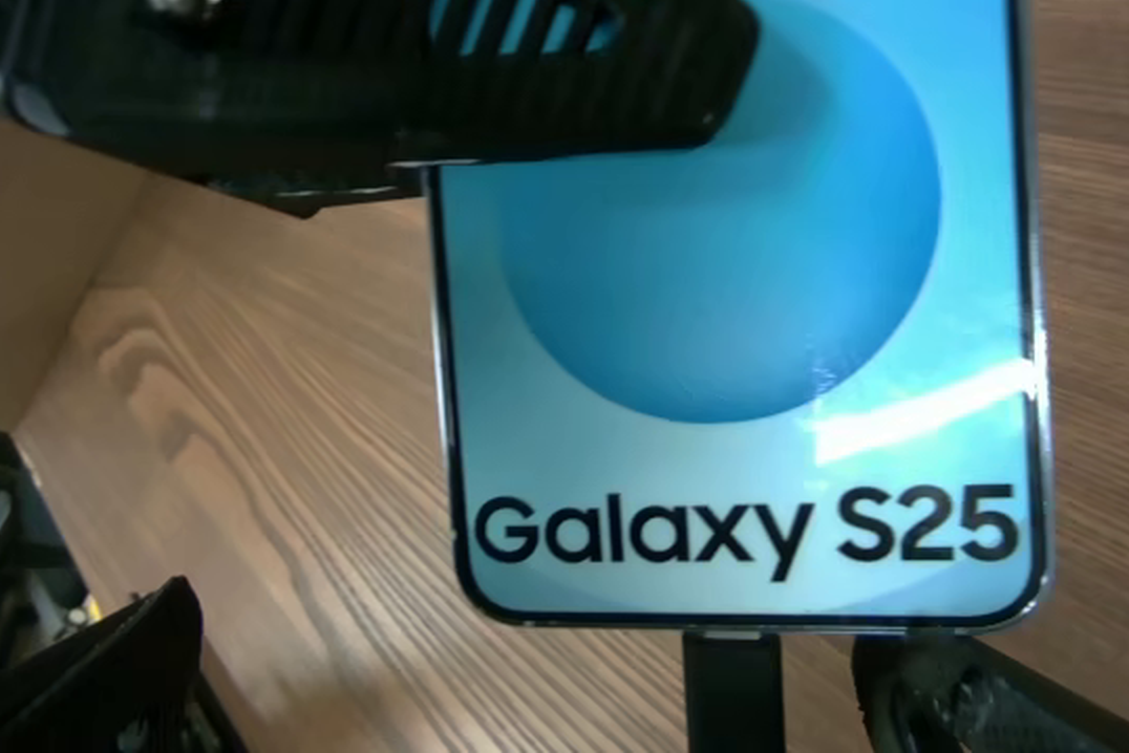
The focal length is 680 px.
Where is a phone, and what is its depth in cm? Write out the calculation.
Position in the image: (741, 363)
Endpoints: (439, 339), (1040, 304)
Span in pixels = sqrt((1040 - 439)^2 + (339 - 304)^2) = 602 px
Physical span ≈ 6.7 cm
Distance from the camera = focal length * physical span / span in pixels = 680 * 6.7 / 602 = 7.6 cm
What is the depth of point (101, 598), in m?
0.583
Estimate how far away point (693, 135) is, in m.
0.073
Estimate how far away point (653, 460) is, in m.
0.082
